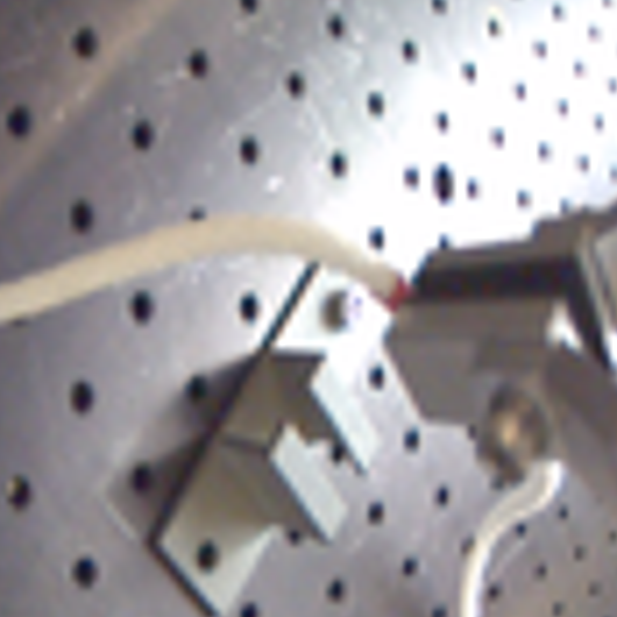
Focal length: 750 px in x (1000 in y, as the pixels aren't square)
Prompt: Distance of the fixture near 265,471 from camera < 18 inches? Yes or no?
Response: Yes

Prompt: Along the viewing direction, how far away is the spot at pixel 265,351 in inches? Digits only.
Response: 8.5

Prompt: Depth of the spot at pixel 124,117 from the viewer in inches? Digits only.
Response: 7.5

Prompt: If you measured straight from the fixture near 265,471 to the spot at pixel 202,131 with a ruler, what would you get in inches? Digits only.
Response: 2.9

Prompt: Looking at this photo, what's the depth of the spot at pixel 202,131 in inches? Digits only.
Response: 8.1

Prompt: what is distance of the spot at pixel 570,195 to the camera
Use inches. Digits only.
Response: 12.8

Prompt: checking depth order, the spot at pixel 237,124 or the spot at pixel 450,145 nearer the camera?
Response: spot at pixel 237,124

